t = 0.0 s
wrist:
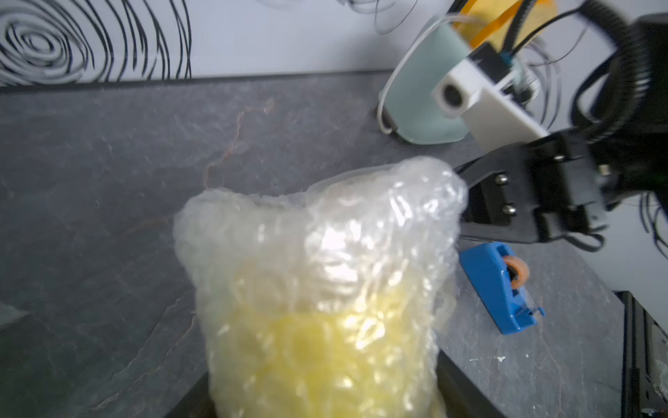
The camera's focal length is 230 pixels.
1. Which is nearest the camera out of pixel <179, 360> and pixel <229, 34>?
Pixel <179, 360>.
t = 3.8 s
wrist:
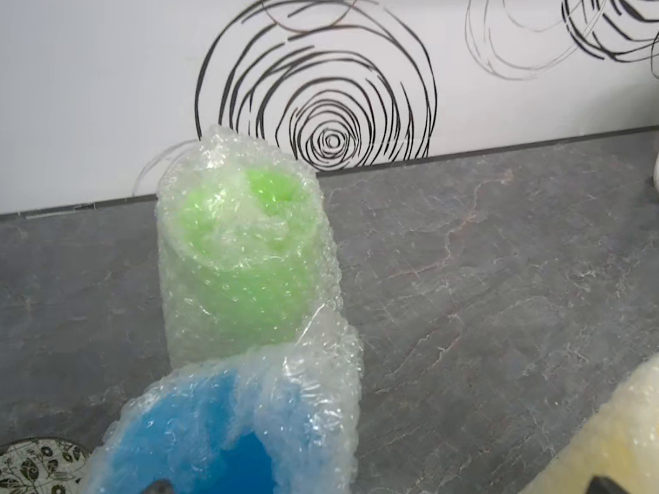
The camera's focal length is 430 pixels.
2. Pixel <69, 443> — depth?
29 centimeters.
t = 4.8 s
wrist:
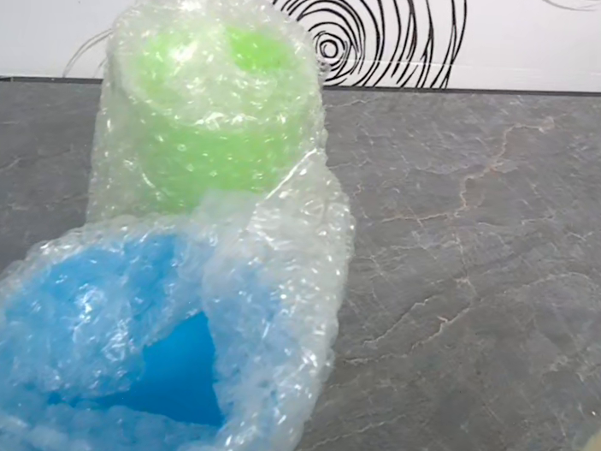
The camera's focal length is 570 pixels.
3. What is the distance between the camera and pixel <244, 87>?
24 centimeters.
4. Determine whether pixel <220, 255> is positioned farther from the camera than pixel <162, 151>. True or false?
False.
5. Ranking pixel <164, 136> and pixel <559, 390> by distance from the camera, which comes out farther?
Pixel <559, 390>.
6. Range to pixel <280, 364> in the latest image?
15 centimeters.
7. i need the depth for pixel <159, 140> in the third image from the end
27 centimeters.
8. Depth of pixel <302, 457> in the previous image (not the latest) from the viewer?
16 centimeters.
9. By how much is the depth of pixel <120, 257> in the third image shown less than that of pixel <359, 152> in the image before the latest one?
39 centimeters.
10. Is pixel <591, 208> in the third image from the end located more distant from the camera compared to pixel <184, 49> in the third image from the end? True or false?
False.
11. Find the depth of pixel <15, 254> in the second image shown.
47 centimeters.
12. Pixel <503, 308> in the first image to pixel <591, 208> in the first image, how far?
23 centimeters.
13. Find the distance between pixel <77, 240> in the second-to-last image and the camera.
48 centimeters.
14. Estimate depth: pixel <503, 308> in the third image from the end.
32 centimeters.
